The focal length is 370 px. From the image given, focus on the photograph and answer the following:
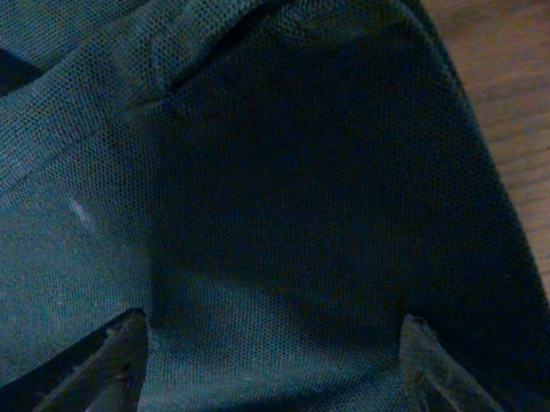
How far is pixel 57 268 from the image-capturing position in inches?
4.23

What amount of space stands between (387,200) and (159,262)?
0.203ft

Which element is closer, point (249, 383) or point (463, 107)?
point (463, 107)

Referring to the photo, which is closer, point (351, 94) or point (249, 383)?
point (351, 94)

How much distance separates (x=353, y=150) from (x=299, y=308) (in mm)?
43

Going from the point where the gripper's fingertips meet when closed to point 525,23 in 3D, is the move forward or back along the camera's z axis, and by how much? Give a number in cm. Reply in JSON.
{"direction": "back", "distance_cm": 1.9}

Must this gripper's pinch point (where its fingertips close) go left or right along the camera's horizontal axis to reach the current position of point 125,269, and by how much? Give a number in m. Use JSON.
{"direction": "left", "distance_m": 0.042}

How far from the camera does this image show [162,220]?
0.097 meters

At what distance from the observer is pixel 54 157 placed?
9.6cm

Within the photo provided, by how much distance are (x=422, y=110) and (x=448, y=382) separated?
0.056 meters

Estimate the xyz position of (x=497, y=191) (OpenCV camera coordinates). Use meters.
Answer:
(0.050, -0.003, 0.082)

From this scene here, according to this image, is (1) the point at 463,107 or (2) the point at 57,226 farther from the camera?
(2) the point at 57,226

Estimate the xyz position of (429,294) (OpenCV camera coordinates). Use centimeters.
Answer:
(3.8, 2.2, 9.1)

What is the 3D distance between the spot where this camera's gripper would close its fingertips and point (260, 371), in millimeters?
14

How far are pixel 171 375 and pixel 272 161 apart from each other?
0.069 m

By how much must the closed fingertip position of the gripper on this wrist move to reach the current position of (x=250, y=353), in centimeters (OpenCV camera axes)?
(-0.7, 0.5, 0.6)

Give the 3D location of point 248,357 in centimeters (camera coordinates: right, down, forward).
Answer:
(-0.7, 4.1, 10.1)

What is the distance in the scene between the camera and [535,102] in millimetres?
79

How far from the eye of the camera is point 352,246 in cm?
9.2

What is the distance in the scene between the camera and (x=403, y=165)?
0.084m

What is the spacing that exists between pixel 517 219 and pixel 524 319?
2.5 centimetres

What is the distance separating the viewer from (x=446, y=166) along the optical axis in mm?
83

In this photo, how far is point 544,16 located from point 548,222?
0.145 ft

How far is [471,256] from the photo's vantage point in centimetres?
8.7

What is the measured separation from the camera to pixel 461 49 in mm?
79
